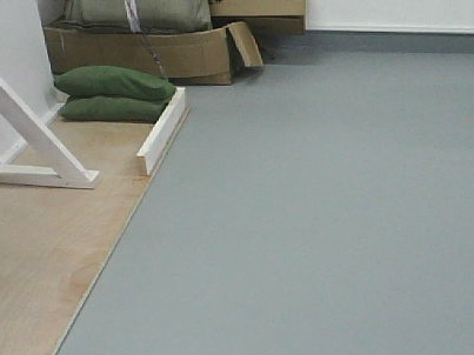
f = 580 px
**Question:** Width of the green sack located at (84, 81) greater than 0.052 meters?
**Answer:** yes

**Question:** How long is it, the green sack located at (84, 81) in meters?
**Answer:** 0.47 meters

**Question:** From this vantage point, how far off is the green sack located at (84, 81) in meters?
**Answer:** 2.35 meters

